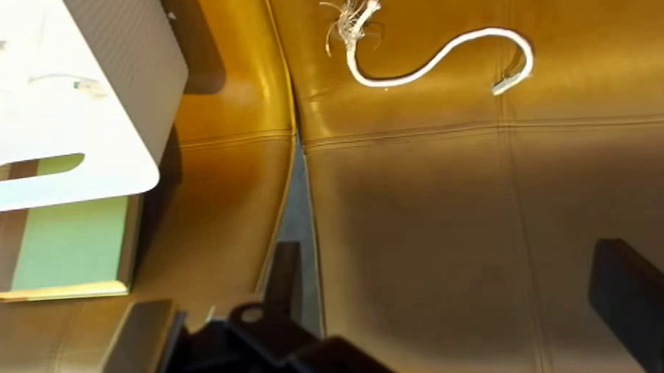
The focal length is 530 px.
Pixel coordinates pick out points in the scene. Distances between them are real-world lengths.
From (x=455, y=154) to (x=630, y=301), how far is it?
0.41 metres

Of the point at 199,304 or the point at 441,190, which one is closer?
the point at 199,304

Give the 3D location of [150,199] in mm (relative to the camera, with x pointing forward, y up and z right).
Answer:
(574, -14, -192)

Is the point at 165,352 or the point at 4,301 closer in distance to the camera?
the point at 165,352

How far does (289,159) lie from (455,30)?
205mm

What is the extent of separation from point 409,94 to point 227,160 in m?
0.20

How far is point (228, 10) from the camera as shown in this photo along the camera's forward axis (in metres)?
0.51

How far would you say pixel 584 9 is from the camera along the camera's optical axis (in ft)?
1.56

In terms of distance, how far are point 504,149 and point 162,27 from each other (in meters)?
0.35

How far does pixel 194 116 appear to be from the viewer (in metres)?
0.58

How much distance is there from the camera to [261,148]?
0.56m

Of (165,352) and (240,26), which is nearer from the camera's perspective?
(165,352)

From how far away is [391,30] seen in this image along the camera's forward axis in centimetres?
50.5

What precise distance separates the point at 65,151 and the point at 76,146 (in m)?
0.01

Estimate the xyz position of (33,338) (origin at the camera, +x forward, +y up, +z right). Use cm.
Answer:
(49.3, -13.9, -27.1)

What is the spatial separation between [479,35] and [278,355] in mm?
460

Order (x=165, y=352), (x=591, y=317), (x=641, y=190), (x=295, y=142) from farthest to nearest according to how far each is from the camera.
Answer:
(x=295, y=142) → (x=641, y=190) → (x=591, y=317) → (x=165, y=352)

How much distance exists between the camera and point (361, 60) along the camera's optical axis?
52.7 centimetres

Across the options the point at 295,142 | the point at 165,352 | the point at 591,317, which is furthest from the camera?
the point at 295,142

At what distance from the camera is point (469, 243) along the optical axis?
1.575 ft

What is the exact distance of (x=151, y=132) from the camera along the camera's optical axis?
44.8cm

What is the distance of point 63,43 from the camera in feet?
1.78

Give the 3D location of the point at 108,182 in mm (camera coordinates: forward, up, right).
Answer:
(451, 3, -185)
